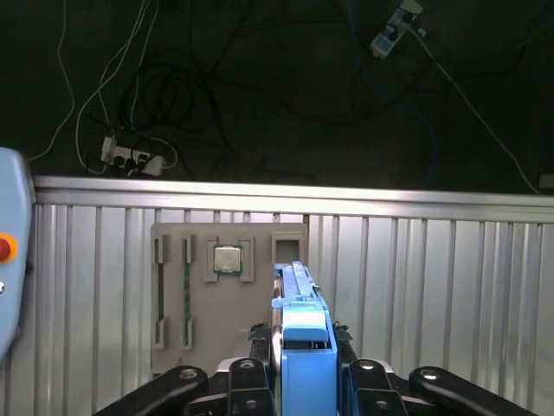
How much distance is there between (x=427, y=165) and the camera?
1.277m

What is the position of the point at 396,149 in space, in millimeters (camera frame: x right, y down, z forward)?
(447, -234, 1273)

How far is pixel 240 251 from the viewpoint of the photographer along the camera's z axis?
0.438 metres

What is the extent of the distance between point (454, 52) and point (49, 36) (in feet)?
4.979

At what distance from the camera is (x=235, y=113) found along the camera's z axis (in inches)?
49.69

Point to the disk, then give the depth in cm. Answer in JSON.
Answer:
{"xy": [302, 334], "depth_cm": 13.7}

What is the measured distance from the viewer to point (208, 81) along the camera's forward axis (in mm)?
1258

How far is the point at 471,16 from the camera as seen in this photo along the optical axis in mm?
1252

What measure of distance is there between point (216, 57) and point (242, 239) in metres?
1.028

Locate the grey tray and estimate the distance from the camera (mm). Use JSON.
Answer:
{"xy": [225, 328], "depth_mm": 450}

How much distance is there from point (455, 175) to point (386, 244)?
3.257 feet

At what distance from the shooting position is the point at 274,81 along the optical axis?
4.118ft

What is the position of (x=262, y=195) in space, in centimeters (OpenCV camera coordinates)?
(-1.9, -2.2, 45.6)

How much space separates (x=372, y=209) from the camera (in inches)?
17.98

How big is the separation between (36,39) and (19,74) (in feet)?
0.489

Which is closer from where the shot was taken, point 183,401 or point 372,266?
point 183,401

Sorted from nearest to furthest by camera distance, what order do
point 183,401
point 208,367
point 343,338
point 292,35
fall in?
point 183,401 → point 343,338 → point 208,367 → point 292,35

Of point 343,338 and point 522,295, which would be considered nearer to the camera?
point 343,338

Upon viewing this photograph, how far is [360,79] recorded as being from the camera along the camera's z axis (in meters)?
1.256
